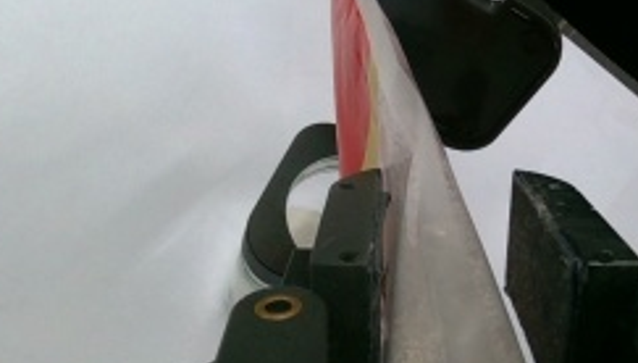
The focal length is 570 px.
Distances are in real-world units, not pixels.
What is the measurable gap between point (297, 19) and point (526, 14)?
0.691 feet

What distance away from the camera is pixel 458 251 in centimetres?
9.1

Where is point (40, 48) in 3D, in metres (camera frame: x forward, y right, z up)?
(0.321, -0.144, 0.069)

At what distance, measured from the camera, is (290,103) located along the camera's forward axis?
13.60 inches

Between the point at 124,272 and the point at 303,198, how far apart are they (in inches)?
3.98

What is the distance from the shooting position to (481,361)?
7.6 centimetres

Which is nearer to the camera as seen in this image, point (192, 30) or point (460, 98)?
point (460, 98)

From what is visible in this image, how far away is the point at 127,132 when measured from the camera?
1.021ft

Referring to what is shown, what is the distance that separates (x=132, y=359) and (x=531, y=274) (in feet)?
0.70

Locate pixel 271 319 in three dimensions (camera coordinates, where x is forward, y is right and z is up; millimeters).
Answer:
(74, -6, -18)

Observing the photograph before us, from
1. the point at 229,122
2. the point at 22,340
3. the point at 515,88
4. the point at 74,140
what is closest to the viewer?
the point at 515,88

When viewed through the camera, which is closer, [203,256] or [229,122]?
[203,256]

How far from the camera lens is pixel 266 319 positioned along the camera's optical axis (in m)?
0.07

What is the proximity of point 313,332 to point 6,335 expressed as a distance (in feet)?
0.75

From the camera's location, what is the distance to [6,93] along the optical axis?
0.30 meters

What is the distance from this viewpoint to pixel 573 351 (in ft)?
0.25

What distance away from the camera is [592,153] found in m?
0.39
